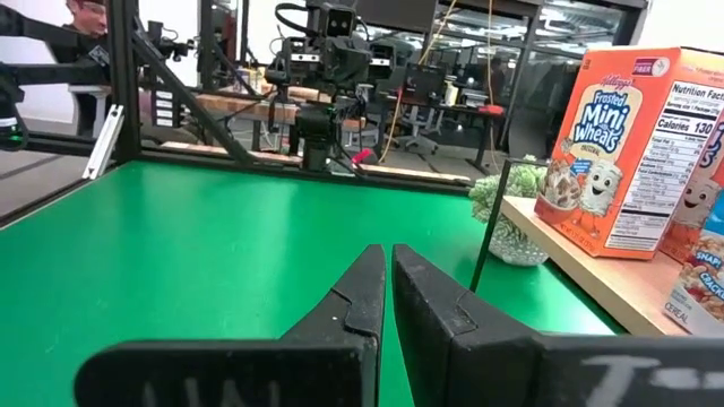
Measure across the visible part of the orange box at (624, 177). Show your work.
Actual size ~ 12.3 cm
Edge pixels: (599, 256), (668, 47)
Apparent size = sqrt((668 - 599)**2 + (256 - 47)**2) = 220 px
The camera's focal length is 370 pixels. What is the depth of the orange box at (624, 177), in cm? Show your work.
Distance = focal length * actual size / apparent size = 370 * 12.3 / 220 = 20.7 cm
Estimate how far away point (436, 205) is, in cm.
85.5
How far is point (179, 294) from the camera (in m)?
0.422
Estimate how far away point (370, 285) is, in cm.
7.8
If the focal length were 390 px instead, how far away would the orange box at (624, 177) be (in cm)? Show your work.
Distance = focal length * actual size / apparent size = 390 * 12.3 / 220 = 21.8 cm
